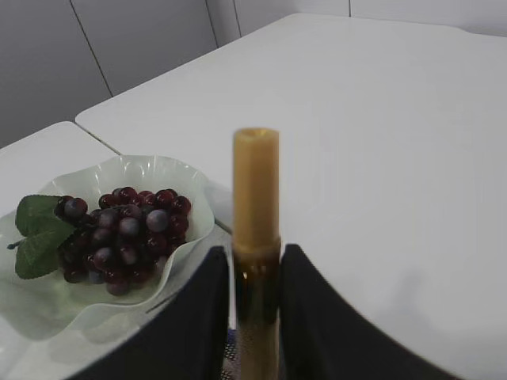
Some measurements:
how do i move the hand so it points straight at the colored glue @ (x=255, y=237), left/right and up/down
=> 0.0 in to the right / 0.7 in up
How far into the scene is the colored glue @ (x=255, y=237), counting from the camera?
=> 4.0 in
